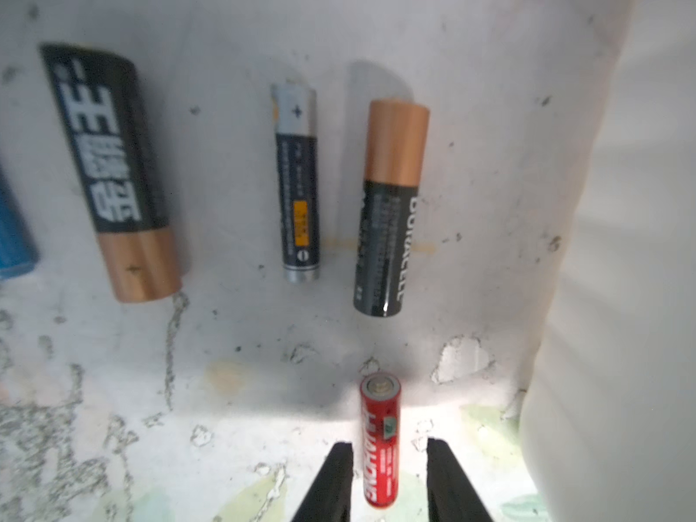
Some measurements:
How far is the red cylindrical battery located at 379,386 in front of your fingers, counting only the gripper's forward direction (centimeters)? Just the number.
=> 0.7
